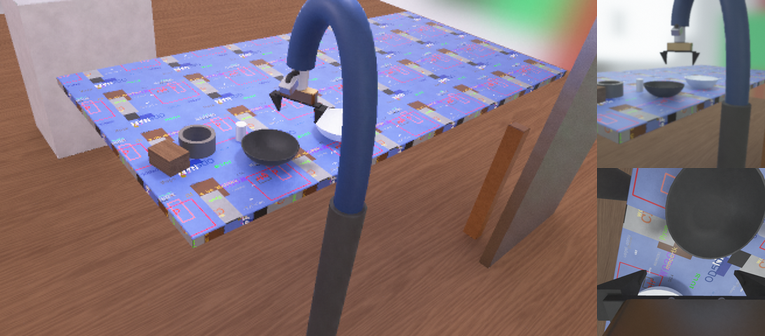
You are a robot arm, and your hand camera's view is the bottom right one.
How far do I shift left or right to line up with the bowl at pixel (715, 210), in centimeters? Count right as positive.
5.4
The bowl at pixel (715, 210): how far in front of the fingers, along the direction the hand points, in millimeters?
109
